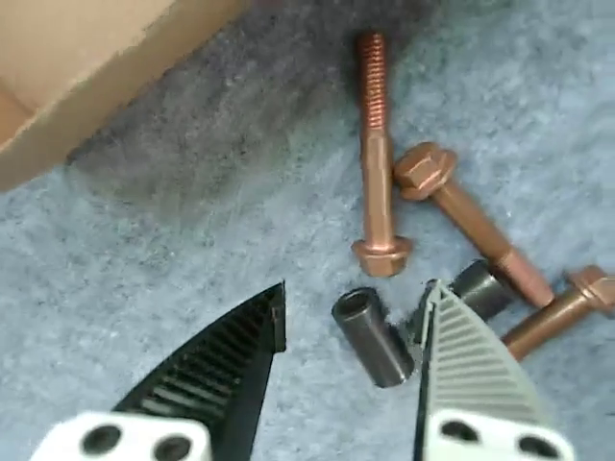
Input: The spot at pixel (298,157) vs the spot at pixel (294,379), which is nearer the lens?
Output: spot at pixel (298,157)
Input: Which is nearer to the camera, would you say: the spot at pixel (145,99) or the spot at pixel (379,404)?
Output: spot at pixel (145,99)
Input: What distance separates the black sleeve @ (376,340) from the camera, in centimeters? Leave out the unit.
Output: 15.0
Input: How far into the scene is the spot at pixel (333,318), counting from the camera, in centimeters? Leave out the unit.
Output: 15.4
Input: distance the black sleeve @ (376,340) and the spot at pixel (319,196)
(in centimeters) Leave out the unit.
Output: 5.3
Input: Tell me how far into the scene the spot at pixel (319,196) sits, measured from the camera. (in centimeters) Leave out the unit.
Output: 14.8
Input: What's the depth to the spot at pixel (579,381), in centimeters? Leave out the unit.
Output: 17.2
Input: How far do you reckon the spot at pixel (294,379) is from the spot at pixel (333,318), in centimeters? Leave out the unit.
Output: 4.0
